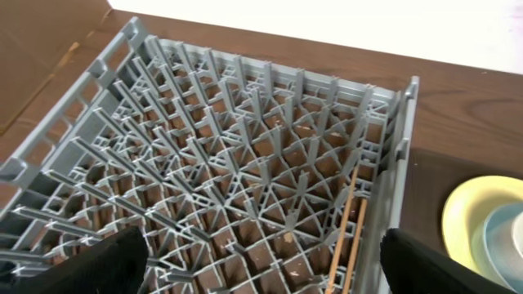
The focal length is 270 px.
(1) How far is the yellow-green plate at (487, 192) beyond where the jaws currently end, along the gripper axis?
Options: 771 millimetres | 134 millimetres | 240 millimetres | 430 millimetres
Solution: 240 millimetres
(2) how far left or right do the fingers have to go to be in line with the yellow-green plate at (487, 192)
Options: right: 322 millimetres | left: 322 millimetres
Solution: right: 322 millimetres
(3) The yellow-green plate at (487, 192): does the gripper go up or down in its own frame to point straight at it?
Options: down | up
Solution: down
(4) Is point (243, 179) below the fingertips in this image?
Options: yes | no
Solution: no
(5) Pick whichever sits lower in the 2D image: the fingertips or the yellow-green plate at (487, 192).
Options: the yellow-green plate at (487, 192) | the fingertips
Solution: the fingertips
